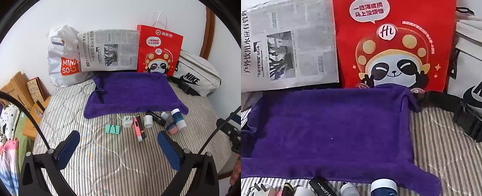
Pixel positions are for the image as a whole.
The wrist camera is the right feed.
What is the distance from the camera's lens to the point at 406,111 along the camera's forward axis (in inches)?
16.04

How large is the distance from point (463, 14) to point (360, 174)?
0.374 m

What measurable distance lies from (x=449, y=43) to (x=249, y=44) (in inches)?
16.72

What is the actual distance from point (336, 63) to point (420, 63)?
0.561 feet

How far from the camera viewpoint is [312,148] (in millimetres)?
390

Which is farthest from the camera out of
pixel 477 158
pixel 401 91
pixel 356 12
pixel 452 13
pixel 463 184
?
pixel 401 91

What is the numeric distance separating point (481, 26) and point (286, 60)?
398mm

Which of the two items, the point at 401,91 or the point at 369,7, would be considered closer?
the point at 369,7

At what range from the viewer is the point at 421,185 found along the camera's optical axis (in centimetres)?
28.6

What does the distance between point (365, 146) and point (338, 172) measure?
79 mm

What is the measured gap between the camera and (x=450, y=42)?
0.414 metres

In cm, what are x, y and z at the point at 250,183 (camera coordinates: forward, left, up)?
(34.4, 20.0, -13.5)

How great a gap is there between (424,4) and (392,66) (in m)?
0.144

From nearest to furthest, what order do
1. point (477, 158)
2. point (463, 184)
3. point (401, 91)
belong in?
point (463, 184), point (477, 158), point (401, 91)

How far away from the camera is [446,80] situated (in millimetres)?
475

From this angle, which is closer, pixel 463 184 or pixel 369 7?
pixel 463 184

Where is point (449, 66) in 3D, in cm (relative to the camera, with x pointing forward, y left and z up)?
(45.5, -18.1, 7.3)

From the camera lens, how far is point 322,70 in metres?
0.481

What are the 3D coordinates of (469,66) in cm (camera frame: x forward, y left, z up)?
(41.1, -20.7, 7.0)

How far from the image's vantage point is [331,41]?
1.492ft

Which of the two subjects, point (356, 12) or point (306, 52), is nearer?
point (356, 12)

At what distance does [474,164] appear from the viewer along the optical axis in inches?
12.81

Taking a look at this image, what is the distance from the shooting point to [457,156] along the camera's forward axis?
0.348 metres
